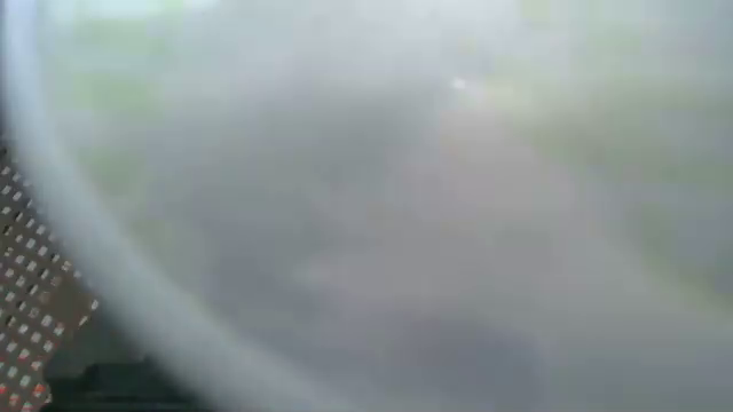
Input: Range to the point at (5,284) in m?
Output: 0.245
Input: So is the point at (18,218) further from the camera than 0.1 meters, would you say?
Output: yep
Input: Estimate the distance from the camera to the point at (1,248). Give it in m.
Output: 0.252
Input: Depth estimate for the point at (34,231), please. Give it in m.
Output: 0.258
